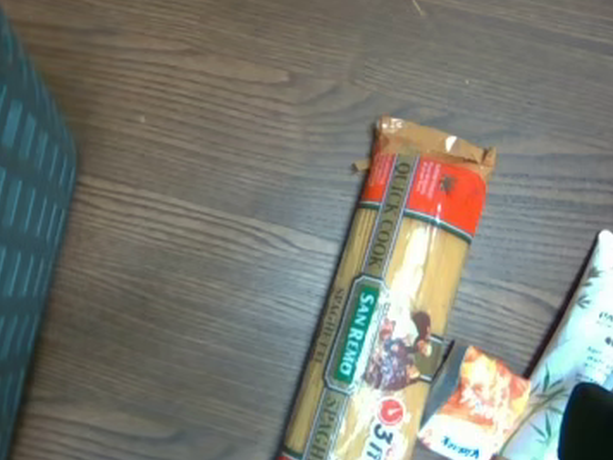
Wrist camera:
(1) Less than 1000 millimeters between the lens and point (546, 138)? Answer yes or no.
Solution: Yes.
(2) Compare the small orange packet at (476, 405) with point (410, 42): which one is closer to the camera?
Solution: The small orange packet at (476, 405).
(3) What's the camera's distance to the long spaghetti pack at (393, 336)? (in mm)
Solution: ~383 millimeters.
